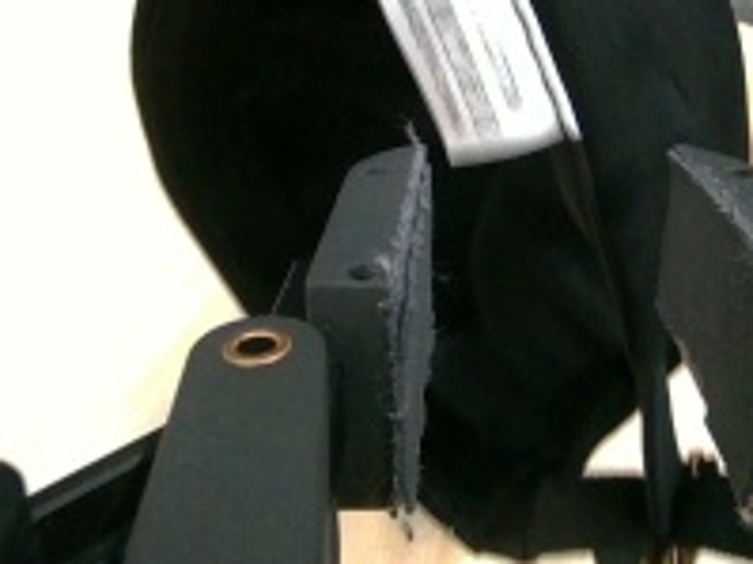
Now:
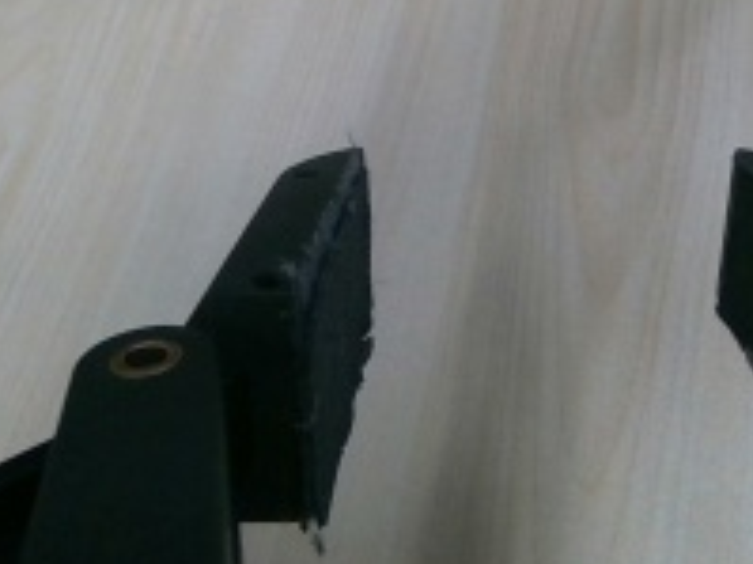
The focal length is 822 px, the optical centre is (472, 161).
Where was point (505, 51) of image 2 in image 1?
hidden
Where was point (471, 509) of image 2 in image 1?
out of view
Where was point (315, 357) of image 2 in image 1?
on the gripper
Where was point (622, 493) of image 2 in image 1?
out of view
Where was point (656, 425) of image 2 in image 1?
out of view
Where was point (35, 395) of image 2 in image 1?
out of view
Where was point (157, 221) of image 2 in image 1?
out of view
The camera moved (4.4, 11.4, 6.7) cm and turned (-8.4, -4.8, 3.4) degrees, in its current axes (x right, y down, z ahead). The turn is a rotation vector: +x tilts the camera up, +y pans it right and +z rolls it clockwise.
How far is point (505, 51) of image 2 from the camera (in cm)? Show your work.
In image 1: hidden, so can't triangulate
Depth ≈ 23.3 cm
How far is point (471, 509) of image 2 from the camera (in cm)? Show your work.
In image 1: out of view, so can't triangulate
Depth ≈ 17.2 cm
